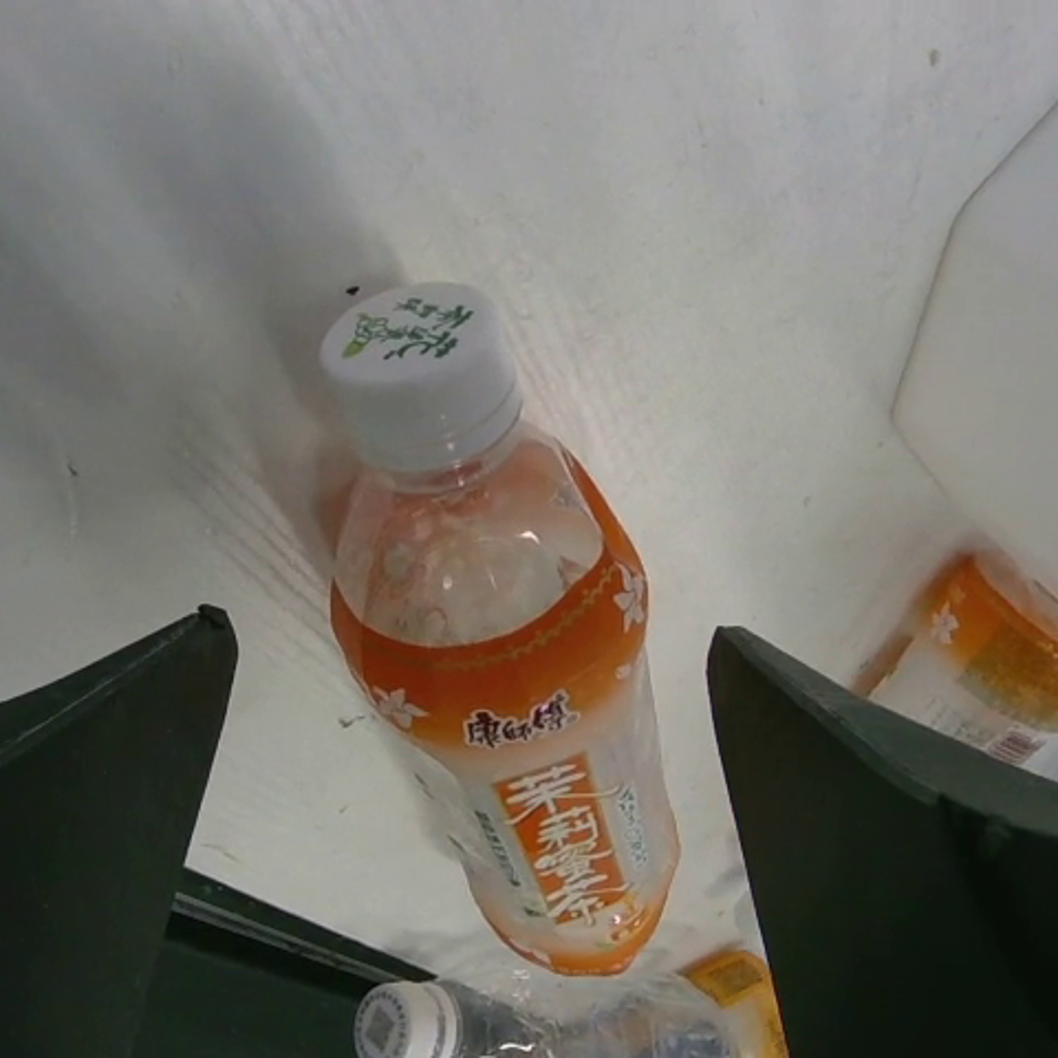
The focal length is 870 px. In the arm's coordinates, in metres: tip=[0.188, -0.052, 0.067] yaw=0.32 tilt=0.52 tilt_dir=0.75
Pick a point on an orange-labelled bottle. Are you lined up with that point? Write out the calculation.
Orange-labelled bottle: pixel (501, 728)
Spot straight below the gripper: (466, 638)
Error right in the picture ≈ 0.003 m
Error up in the picture ≈ -0.017 m
Picture right, in the arm's axes = (cos(yaw), sin(yaw)) = (cos(0.32), sin(0.32)) = (0.949, 0.315)
Picture up, in the arm's axes = (-sin(yaw), cos(yaw)) = (-0.315, 0.949)
Move = error right × picture right + error up × picture up = 0.003 × (0.949, 0.315) + (-0.017) × (-0.315, 0.949) = (0.008, -0.015) m
New position = tip + move = (0.188, -0.052) + (0.008, -0.015) = (0.196, -0.067) m
Distance to move = √(0.008² + (-0.015)²) = 0.017 m
Lined up (within 0.02 m)? 0.017 < 0.02, so yes
